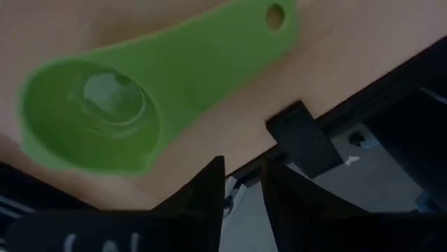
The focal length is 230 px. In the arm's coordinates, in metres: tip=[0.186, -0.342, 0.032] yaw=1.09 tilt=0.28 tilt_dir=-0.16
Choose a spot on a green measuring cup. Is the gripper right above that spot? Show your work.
Green measuring cup: pixel (126, 105)
Spot straight below the gripper: (235, 119)
Error right in the image ≈ -0.064 m
Error up in the image ≈ 0.014 m
Image right, in the arm's axes = (cos(yaw), sin(yaw)) = (cos(1.09), sin(1.09)) = (0.462, 0.887)
Image up, in the arm's axes = (-sin(yaw), cos(yaw)) = (-0.887, 0.462)
Move = error right * image right + error up * image up = -0.064 * (0.462, 0.887) + 0.014 * (-0.887, 0.462) = (-0.042, -0.050) m
Goal = tip + move = (0.186, -0.342) + (-0.042, -0.050) = (0.144, -0.392) m
Distance to move = sqrt((-0.042)^2 + (-0.050)^2) = 0.065 m
Lined up (within 0.02 m)? 0.065 >= 0.02, so no
